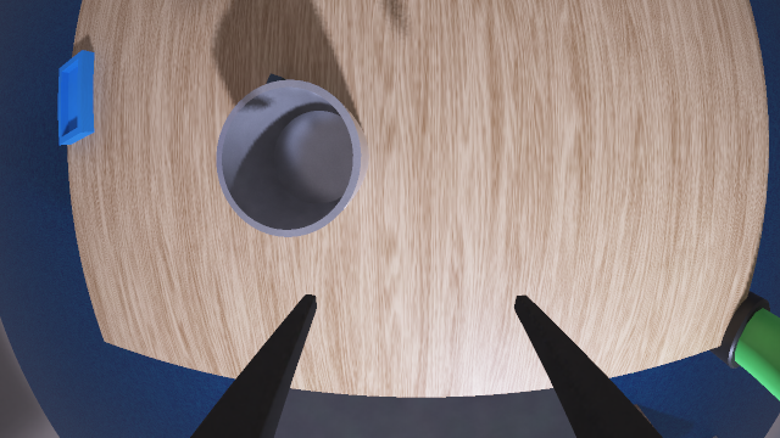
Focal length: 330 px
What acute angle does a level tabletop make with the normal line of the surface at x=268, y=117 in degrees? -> 5°
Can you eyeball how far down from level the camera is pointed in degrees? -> 78°
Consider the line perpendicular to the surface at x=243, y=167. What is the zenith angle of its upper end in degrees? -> 87°
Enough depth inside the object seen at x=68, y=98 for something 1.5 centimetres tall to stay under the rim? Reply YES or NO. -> NO
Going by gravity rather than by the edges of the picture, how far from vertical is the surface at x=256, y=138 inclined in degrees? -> 5°
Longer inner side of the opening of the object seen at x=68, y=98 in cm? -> 7.1 centimetres
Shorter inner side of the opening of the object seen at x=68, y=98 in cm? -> 3.6 centimetres
